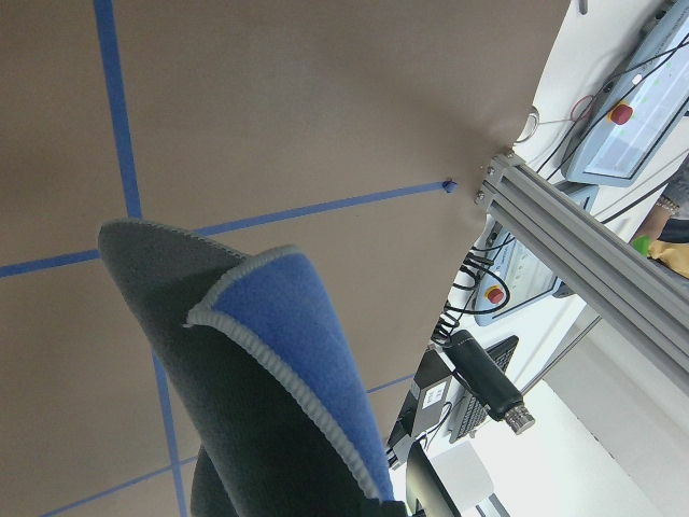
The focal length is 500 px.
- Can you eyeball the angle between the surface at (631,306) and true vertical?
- 3 deg
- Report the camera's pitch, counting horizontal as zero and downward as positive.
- 37 deg
